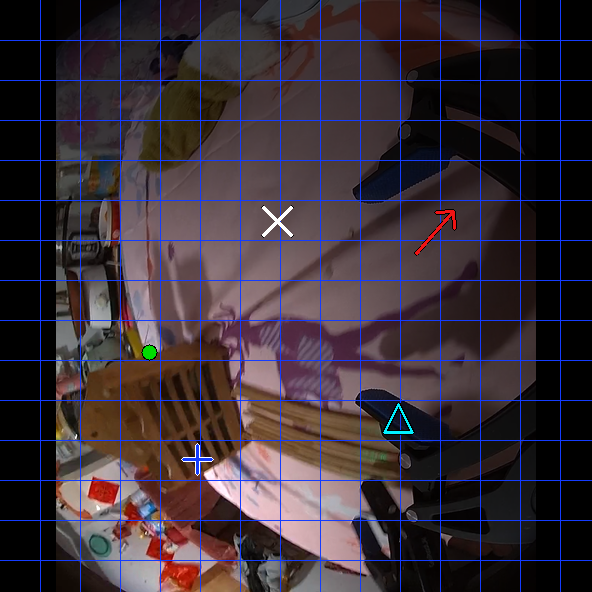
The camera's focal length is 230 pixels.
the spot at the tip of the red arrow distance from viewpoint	8.6 centimetres
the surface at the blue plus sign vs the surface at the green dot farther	The surface at the green dot
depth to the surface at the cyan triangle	7.6 centimetres
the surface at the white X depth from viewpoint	15.1 centimetres
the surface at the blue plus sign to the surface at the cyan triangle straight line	23.5 centimetres
